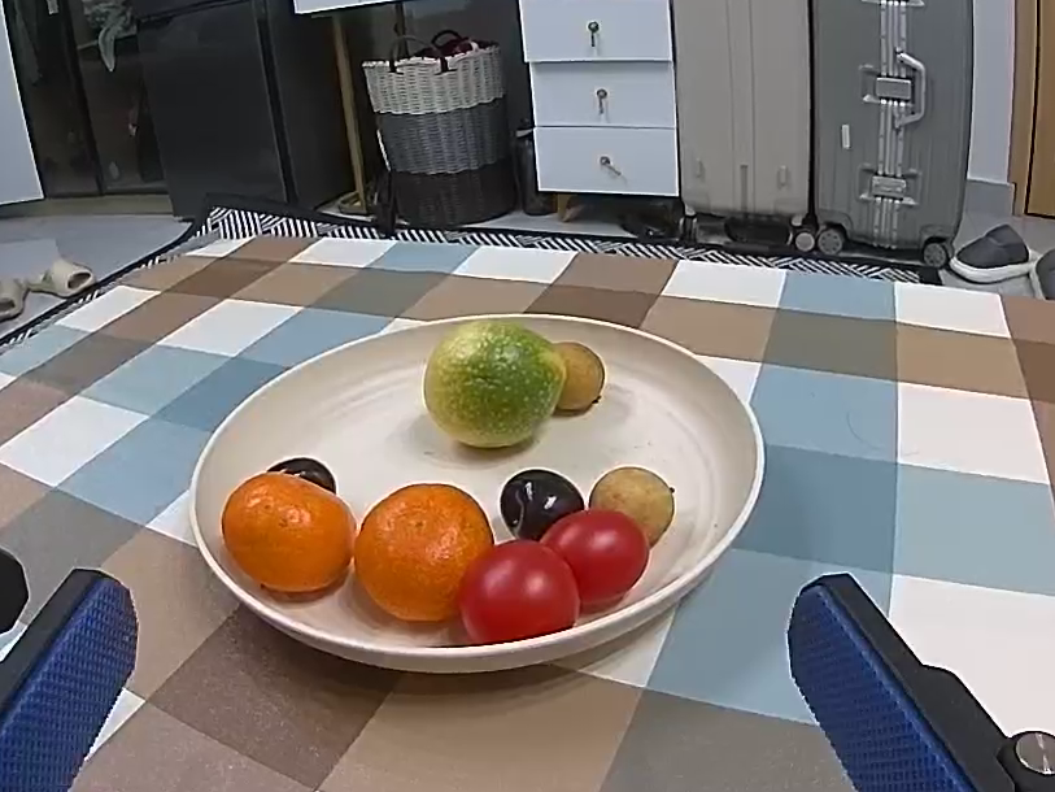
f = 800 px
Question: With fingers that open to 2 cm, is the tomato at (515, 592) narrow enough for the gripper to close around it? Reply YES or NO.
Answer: NO

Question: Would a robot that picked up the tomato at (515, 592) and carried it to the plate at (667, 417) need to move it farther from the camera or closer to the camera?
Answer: farther

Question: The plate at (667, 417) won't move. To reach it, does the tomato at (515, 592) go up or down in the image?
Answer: up

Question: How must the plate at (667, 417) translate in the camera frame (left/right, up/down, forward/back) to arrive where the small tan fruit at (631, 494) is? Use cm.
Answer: left: 3.0 / down: 1.9 / back: 7.0

